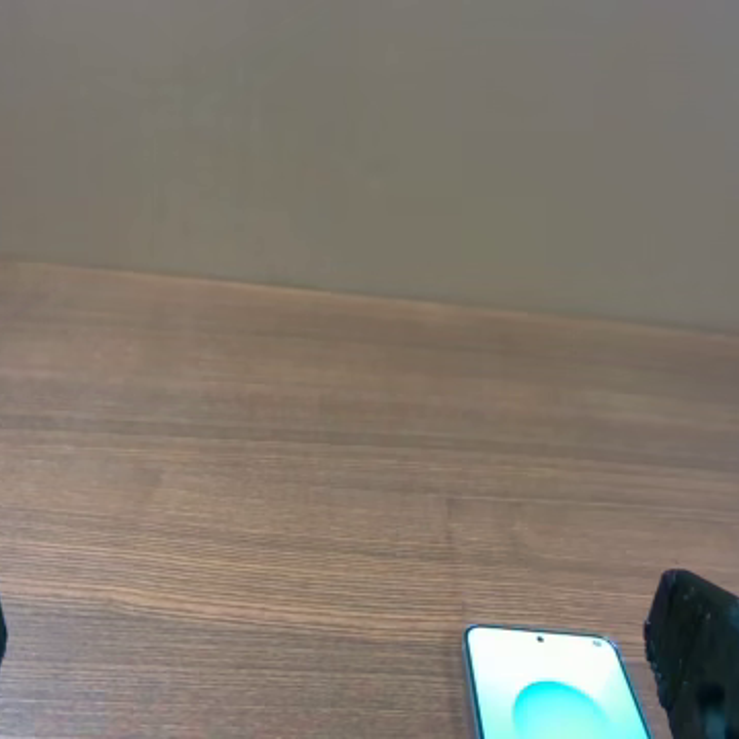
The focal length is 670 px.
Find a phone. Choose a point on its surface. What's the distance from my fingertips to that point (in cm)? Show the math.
Where the fingertips would meet: at (325, 606), depth ~ 9.5 cm
Phone: at (547, 676), depth ~ 27.7 cm
Ahead = object depth - fingertip depth = 27.7 - 9.5 = 18.2 cm
Right of the fingertips ~ 9.1 cm
Down from the fingertips ~ 9.4 cm
Total distance = sqrt(ahead**2 + right**2 + down**2) = sqrt(18.2**2 + 9.1**2 + 9.4**2) = 22.4 cm
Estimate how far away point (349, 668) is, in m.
0.28
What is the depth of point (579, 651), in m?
0.29
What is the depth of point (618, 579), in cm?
34.2
